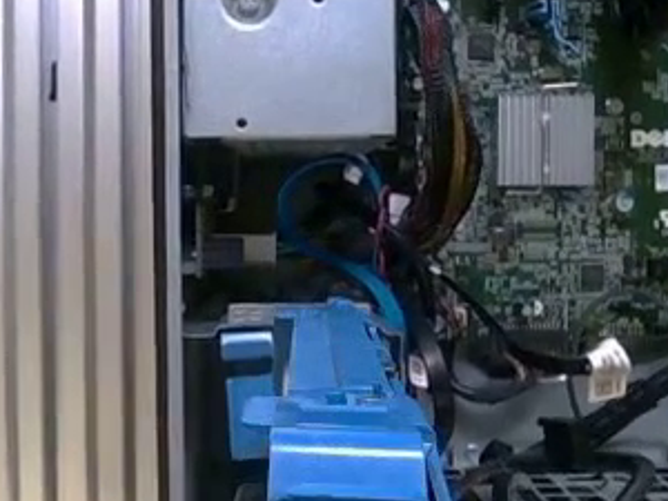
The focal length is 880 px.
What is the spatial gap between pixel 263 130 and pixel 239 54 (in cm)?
2.3

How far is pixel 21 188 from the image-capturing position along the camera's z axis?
418mm

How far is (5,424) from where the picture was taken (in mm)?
423

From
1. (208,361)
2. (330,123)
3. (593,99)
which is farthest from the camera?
(593,99)

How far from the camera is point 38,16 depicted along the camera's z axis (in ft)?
1.363

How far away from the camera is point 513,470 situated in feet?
1.134

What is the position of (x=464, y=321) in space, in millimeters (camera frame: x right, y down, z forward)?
(59, 33, 412)

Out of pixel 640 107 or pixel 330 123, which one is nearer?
pixel 330 123

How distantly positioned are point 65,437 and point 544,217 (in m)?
0.253

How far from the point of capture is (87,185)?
0.421 m

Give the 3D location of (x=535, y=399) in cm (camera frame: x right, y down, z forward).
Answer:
(9.5, 7.1, 42.8)

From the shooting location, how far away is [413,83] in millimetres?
394

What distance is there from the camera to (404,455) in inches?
4.43

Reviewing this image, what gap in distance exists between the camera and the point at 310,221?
34.5 cm

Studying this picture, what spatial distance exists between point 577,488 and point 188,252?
217 mm

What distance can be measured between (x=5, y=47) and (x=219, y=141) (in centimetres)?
20.3

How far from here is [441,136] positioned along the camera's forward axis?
0.335 m

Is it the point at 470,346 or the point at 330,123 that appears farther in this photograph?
the point at 470,346

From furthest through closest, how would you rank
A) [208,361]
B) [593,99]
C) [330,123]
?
[593,99], [208,361], [330,123]

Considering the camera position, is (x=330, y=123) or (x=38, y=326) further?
(x=38, y=326)

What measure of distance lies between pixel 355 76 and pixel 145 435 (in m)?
0.238

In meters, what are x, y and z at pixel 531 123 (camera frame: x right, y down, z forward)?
(0.088, -0.057, 0.406)

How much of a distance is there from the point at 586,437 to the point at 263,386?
95 millimetres
